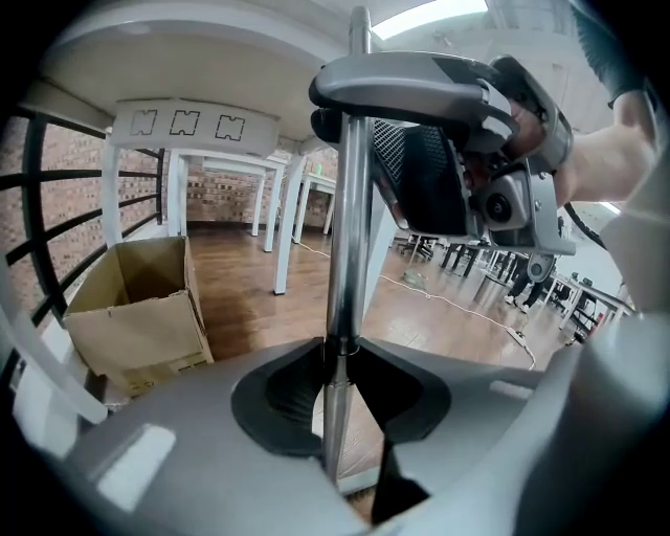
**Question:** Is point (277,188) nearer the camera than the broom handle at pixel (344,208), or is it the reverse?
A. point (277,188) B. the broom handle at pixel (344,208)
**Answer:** B

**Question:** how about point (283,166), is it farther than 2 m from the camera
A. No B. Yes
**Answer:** A

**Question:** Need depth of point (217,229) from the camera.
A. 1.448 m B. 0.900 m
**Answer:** A

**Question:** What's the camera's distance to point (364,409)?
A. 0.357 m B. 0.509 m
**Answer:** A

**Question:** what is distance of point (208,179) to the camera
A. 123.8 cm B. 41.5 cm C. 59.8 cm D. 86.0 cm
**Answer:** A

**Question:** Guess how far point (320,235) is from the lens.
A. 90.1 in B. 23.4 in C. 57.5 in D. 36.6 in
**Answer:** A

